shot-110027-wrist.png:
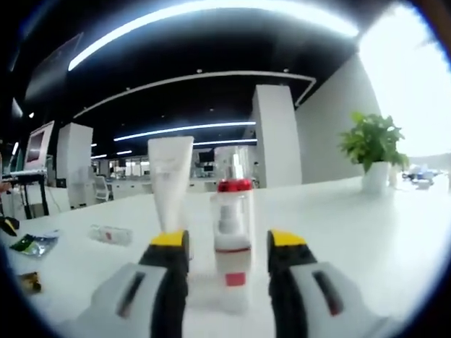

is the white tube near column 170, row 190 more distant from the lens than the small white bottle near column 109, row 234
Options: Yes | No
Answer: No
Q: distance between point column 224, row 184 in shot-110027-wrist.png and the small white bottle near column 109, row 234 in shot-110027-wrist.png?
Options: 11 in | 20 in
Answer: 11 in
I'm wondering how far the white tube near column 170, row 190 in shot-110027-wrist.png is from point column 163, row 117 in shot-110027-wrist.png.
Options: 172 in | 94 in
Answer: 172 in
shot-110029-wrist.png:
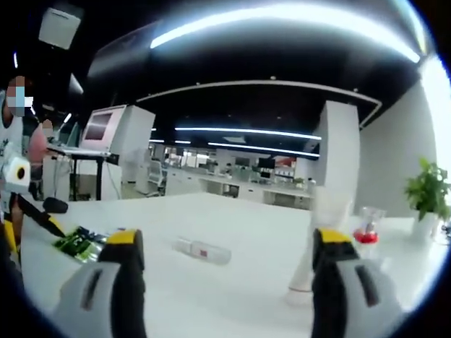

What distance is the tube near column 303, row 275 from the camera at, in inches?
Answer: 6 in
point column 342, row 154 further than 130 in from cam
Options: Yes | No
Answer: No
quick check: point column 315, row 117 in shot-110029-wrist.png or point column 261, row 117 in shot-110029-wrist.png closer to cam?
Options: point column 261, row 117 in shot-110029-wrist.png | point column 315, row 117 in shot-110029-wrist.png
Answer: point column 315, row 117 in shot-110029-wrist.png
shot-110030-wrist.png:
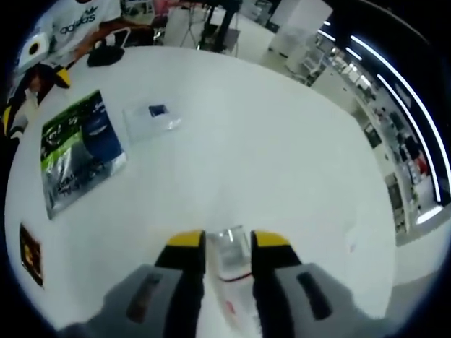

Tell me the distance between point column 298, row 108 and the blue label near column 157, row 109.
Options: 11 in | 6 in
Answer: 11 in
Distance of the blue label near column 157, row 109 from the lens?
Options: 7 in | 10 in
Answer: 7 in
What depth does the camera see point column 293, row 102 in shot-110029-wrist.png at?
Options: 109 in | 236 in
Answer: 109 in
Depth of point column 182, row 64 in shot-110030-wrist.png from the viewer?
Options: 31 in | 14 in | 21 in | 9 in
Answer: 9 in
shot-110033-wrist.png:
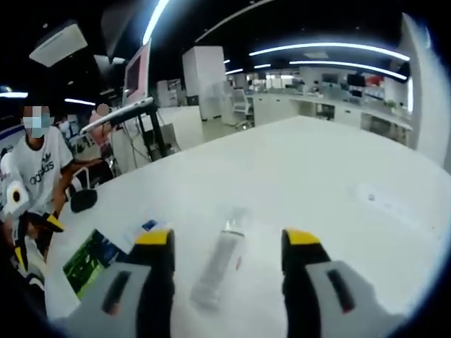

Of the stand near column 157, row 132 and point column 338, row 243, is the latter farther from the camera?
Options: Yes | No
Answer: No
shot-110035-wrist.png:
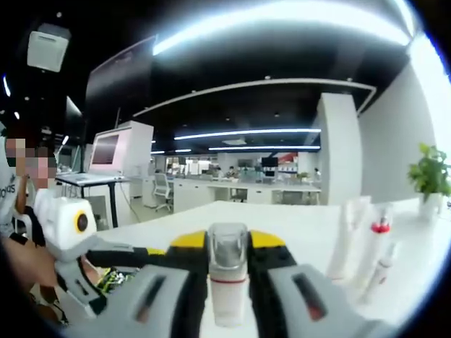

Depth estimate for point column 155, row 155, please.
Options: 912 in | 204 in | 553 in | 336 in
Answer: 204 in
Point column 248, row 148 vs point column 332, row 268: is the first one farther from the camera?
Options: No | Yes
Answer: Yes
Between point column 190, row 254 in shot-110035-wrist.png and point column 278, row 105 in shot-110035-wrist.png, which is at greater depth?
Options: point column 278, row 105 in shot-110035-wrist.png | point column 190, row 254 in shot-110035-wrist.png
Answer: point column 278, row 105 in shot-110035-wrist.png
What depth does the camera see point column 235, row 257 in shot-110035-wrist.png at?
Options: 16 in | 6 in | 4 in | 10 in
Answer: 4 in
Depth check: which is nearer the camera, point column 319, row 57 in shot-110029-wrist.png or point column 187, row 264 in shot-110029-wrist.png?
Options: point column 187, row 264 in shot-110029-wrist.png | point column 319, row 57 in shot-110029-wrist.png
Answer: point column 187, row 264 in shot-110029-wrist.png
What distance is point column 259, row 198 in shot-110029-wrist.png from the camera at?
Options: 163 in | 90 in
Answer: 90 in
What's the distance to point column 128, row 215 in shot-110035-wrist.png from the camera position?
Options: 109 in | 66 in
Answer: 66 in
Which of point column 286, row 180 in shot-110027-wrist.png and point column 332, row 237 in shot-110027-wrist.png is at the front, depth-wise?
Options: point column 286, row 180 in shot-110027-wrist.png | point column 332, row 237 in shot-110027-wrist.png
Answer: point column 332, row 237 in shot-110027-wrist.png
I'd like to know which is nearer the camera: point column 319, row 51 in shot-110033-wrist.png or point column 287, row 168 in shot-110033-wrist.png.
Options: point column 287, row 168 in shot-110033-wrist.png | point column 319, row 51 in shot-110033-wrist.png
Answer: point column 287, row 168 in shot-110033-wrist.png
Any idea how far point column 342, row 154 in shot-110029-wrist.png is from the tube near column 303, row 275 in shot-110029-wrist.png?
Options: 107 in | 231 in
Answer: 107 in
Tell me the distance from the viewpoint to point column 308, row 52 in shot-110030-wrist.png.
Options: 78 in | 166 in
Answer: 78 in
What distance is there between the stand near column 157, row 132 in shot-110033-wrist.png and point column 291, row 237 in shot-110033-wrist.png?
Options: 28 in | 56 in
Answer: 28 in
